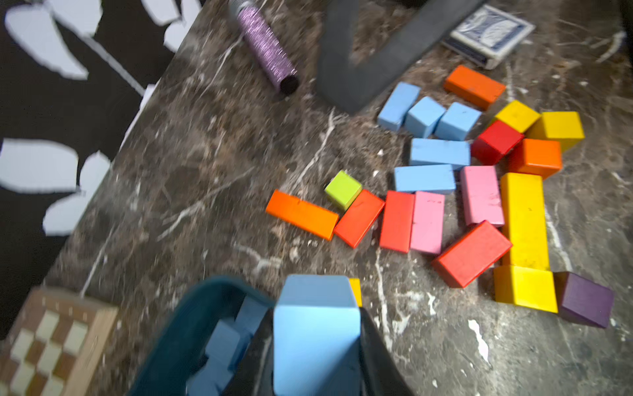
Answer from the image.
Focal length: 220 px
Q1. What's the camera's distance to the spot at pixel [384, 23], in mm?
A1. 366 millimetres

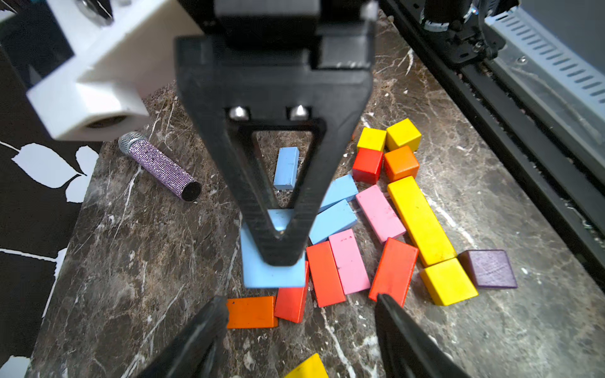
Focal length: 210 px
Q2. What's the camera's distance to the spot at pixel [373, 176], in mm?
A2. 257 millimetres

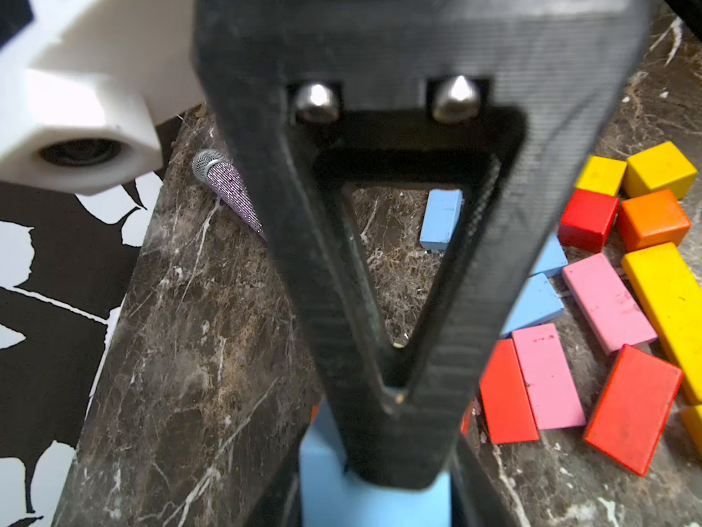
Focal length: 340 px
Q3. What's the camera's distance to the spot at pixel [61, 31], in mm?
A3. 73 millimetres

